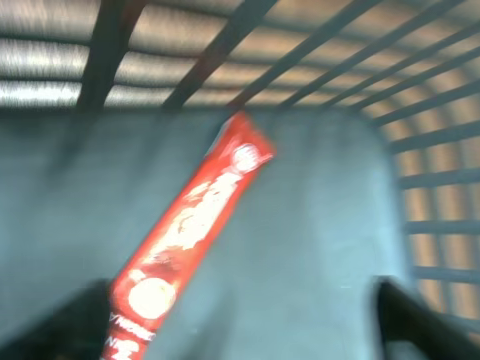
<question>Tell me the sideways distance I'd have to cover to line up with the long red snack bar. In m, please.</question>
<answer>0.029m left.</answer>
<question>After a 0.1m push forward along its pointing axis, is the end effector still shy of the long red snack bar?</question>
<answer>No.</answer>
